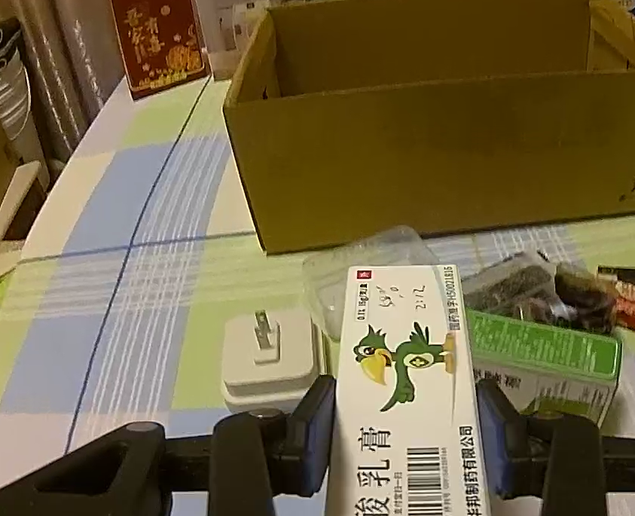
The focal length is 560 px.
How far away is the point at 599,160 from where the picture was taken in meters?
0.372

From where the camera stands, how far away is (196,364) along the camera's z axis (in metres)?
0.371

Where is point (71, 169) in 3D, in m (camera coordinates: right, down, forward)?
(-0.290, -0.101, 0.607)

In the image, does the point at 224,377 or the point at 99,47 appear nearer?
the point at 224,377

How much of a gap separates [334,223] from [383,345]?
0.887 feet

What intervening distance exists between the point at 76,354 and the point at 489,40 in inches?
18.75

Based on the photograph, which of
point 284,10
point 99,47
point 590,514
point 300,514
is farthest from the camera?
point 99,47

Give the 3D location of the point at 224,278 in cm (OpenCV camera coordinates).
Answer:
(-7.2, 1.6, 43.3)

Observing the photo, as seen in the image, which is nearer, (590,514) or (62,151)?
(590,514)

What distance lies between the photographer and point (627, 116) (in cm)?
34.4

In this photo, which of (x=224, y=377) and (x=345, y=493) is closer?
(x=345, y=493)

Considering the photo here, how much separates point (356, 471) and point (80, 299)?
1.238 ft

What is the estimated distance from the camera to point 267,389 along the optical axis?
12.60 inches

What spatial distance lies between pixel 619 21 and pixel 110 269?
0.502 meters

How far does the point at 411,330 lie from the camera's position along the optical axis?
15.5cm

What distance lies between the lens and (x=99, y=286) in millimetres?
449

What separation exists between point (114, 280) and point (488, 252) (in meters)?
0.303

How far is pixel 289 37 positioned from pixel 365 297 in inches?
16.96

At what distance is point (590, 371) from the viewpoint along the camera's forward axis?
247 mm

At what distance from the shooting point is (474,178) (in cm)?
38.8

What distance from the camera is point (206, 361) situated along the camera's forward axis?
0.372 m

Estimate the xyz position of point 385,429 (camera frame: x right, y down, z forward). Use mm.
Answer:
(16, 43, 134)

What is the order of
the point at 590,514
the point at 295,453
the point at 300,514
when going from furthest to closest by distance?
the point at 300,514, the point at 295,453, the point at 590,514
